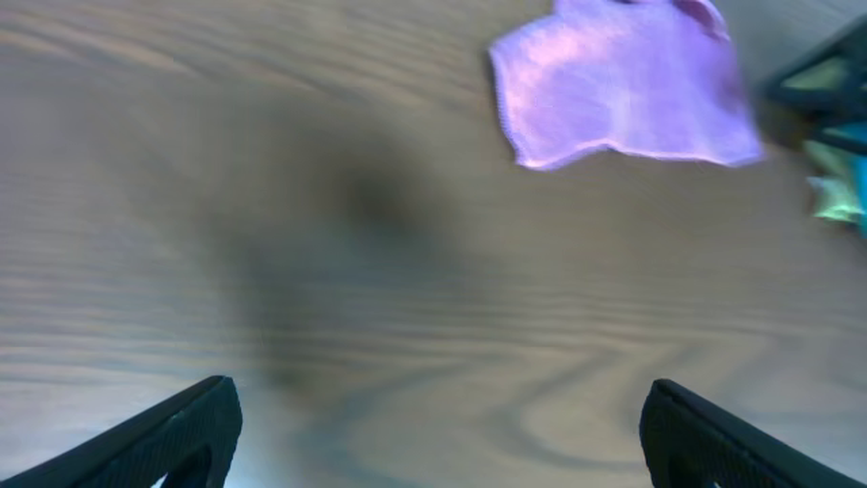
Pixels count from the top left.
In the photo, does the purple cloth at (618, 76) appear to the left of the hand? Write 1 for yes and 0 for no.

0

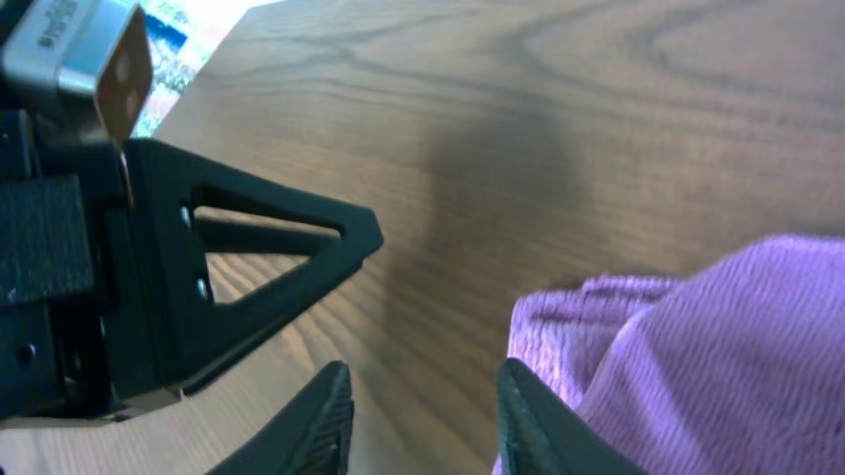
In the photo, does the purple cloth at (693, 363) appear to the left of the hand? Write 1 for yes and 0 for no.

0

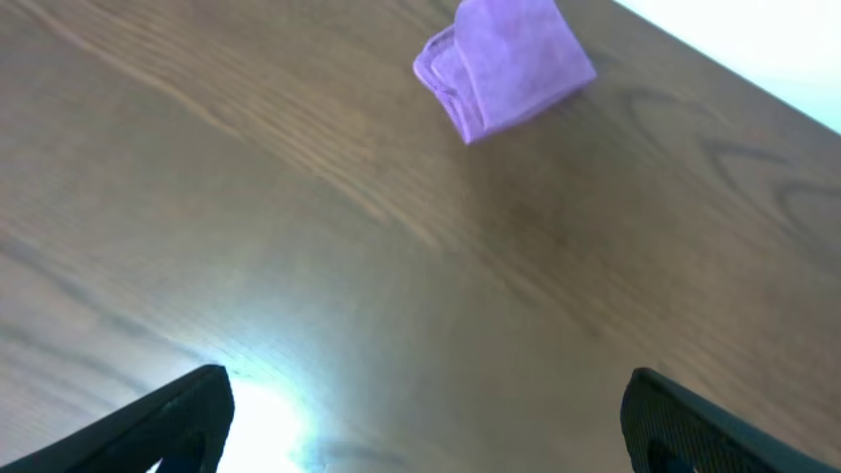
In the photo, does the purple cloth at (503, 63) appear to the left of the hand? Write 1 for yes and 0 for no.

0

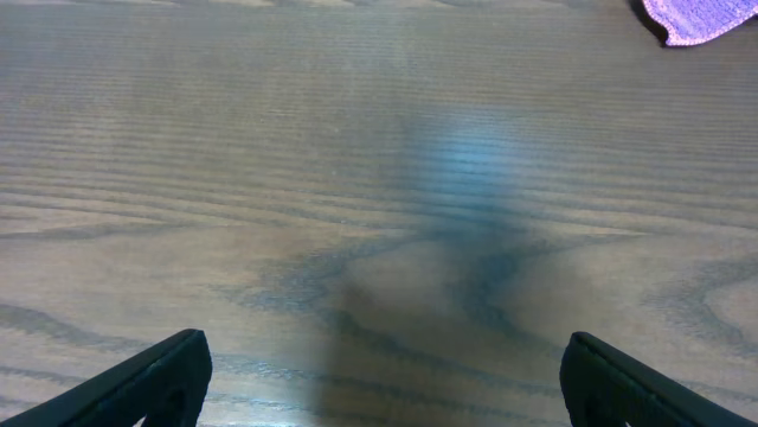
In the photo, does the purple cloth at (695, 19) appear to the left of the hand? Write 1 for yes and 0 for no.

0

